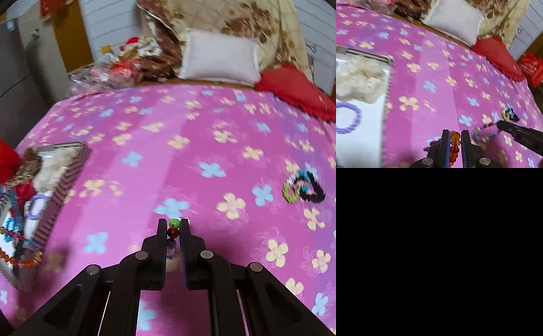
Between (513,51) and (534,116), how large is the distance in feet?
3.110

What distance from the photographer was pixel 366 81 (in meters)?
0.255

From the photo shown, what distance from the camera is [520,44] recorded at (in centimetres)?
129.4

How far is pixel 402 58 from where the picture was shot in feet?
1.379

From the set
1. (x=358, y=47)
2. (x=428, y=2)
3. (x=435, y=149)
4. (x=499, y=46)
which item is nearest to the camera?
(x=435, y=149)

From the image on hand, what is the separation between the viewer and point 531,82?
1166 mm

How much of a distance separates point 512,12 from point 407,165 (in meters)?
1.210

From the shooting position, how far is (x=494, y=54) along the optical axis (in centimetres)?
86.7

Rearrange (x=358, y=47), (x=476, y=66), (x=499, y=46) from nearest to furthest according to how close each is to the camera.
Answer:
(x=358, y=47), (x=476, y=66), (x=499, y=46)

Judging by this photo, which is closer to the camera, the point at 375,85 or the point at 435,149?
the point at 435,149

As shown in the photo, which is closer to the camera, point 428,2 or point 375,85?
point 375,85

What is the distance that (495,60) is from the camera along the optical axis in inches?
33.06

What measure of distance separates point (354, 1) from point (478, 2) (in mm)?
889

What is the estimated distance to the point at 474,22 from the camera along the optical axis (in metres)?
0.989

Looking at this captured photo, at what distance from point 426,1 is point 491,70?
24.27 inches

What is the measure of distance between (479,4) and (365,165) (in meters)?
1.207

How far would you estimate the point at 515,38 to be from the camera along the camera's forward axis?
125.5cm

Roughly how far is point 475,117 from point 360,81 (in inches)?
12.01

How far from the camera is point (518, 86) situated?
0.798m

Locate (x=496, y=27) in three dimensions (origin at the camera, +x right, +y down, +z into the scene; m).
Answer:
(0.458, -0.487, 1.040)

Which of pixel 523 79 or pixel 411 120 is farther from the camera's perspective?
pixel 523 79

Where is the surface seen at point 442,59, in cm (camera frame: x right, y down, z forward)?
(0.9, -9.5, 53.5)

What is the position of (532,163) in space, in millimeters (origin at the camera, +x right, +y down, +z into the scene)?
(310, 263, 342)
